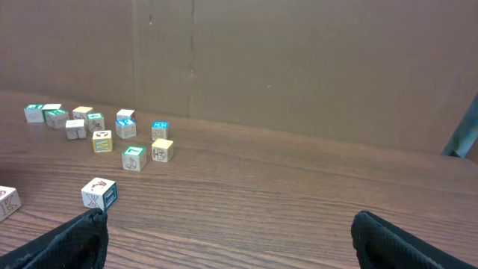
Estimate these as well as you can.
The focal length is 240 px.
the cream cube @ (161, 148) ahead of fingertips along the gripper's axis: 309 mm
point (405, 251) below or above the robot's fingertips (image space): below
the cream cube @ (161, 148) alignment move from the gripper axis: left 136 mm and down 132 mm
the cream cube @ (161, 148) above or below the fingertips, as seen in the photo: above
